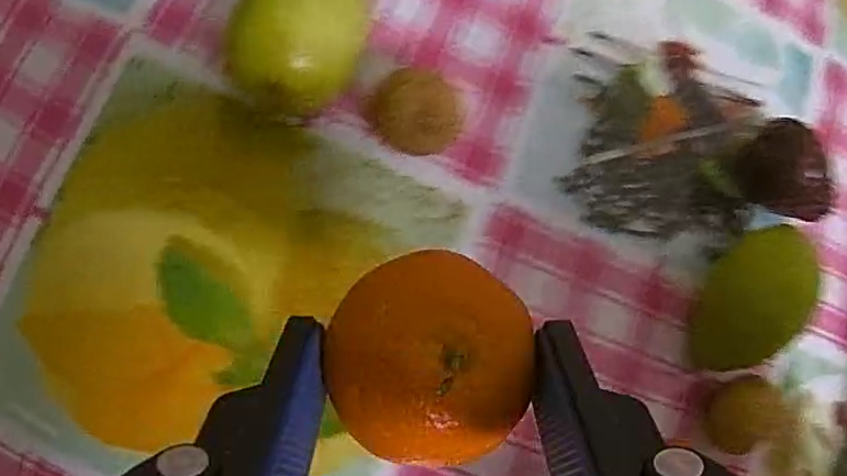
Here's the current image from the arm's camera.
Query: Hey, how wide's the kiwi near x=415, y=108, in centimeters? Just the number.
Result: 2.6
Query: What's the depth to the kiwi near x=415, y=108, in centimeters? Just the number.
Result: 18.3
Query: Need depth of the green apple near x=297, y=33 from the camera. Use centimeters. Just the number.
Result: 16.7
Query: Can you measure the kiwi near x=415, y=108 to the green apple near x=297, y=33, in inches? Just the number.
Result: 1.5
